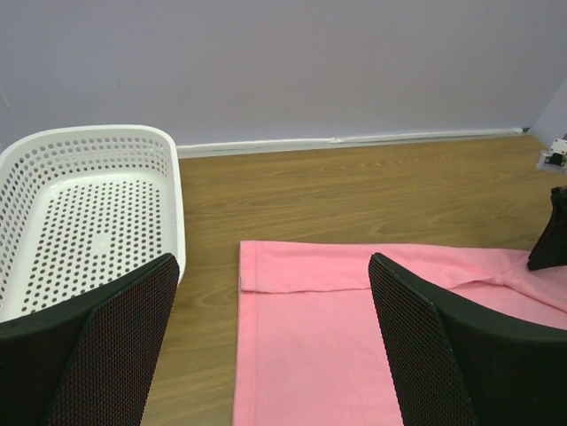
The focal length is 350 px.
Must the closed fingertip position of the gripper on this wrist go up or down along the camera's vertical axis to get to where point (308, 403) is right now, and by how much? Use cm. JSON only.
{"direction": "down", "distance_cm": 19.0}

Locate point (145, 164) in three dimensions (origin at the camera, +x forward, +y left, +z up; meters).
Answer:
(0.596, 0.243, 0.092)

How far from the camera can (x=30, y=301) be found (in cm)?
42.3

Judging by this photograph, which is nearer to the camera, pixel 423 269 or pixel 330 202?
pixel 423 269

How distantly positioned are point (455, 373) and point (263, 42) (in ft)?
2.013

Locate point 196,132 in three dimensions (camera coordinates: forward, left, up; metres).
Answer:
(0.675, 0.176, 0.166)

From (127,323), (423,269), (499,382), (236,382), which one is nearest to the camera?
(499,382)

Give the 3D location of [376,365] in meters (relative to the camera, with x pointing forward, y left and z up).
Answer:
(0.422, -0.111, -0.180)

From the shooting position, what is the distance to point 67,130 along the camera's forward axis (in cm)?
53.7

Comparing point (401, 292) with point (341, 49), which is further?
point (341, 49)

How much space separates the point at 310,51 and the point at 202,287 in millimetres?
447

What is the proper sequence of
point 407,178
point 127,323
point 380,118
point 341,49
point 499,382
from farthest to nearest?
1. point 380,118
2. point 407,178
3. point 341,49
4. point 127,323
5. point 499,382

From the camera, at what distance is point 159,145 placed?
1.851 feet

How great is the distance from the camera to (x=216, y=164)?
0.654 m

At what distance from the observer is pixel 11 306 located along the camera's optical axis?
41.4cm

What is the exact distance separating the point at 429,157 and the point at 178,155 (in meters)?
0.528

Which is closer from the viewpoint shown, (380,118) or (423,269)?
(423,269)

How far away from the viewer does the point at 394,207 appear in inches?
24.66

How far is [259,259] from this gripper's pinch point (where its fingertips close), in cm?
35.9

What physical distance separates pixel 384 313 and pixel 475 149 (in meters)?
0.803

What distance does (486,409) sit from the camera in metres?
0.067

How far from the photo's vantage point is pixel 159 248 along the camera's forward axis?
1.635 feet

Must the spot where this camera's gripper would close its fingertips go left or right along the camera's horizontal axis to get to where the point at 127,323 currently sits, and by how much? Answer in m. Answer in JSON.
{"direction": "left", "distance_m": 0.041}

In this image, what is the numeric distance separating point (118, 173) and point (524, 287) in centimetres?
68.5

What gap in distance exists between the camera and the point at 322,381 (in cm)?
40.2

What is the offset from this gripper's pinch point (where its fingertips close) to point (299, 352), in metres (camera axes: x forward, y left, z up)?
(0.273, -0.022, -0.148)

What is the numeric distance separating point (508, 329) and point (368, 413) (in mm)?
375
